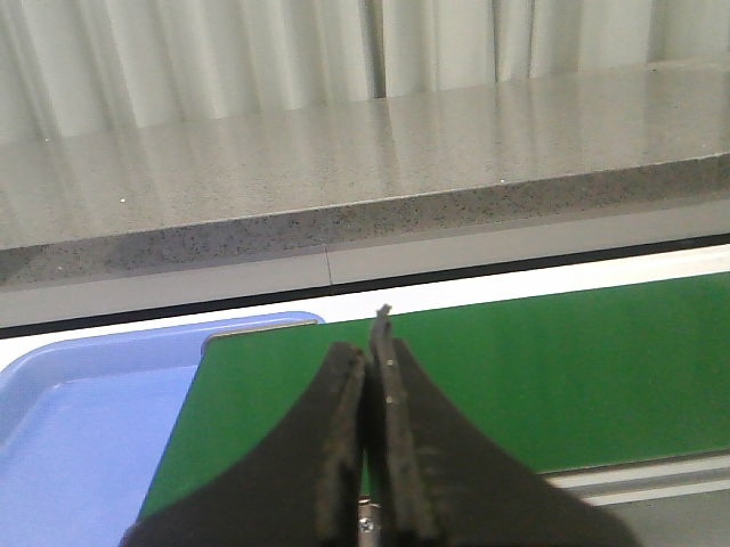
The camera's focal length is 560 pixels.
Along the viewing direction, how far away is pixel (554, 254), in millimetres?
Approximately 573 mm
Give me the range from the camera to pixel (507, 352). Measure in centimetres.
Approximately 33.0 cm
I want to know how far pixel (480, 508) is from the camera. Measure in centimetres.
Approximately 6.1 cm
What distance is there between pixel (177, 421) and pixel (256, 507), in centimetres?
Approximately 28.0 cm
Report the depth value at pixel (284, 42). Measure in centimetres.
Approximately 95.6 cm
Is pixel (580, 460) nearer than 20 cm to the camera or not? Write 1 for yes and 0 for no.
0
